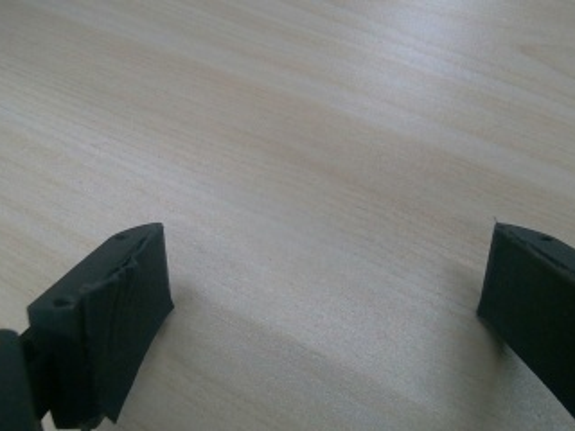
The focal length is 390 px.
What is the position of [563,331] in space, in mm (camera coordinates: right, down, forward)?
(48, 20, 67)

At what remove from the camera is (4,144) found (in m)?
0.135

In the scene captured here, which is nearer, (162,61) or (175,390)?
(175,390)

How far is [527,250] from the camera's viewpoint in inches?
2.95

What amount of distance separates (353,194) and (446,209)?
3.0cm

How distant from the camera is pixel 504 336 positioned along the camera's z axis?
0.086 metres

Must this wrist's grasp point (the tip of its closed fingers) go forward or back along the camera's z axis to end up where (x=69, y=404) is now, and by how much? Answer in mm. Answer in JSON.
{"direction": "back", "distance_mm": 49}

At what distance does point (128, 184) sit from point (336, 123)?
0.074 m

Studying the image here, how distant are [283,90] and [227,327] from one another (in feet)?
0.288

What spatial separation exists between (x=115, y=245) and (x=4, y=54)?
0.429 feet

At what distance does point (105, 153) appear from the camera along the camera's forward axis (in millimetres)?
133

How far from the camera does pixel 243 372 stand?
10.2 centimetres

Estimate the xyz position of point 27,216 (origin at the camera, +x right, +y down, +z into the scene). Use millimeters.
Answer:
(-82, 0, 123)

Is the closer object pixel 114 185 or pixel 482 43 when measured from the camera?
pixel 114 185

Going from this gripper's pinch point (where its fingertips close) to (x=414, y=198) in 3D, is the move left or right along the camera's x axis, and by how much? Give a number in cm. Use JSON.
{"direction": "right", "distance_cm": 3.1}

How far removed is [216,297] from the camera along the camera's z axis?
11.1 cm

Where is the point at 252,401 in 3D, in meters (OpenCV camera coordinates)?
(-0.009, 0.047, 0.099)

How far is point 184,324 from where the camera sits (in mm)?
108

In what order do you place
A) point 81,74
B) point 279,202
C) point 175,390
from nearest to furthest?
point 175,390, point 279,202, point 81,74

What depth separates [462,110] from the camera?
141 millimetres

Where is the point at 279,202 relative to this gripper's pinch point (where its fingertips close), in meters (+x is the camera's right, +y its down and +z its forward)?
(-0.012, -0.011, 0.012)

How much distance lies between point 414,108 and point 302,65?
0.046 meters

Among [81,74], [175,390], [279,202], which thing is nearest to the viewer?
[175,390]

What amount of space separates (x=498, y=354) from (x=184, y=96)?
131 mm

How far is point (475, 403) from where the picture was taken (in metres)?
0.098

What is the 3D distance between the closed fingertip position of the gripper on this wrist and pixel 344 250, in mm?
10

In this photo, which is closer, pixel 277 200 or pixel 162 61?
pixel 277 200
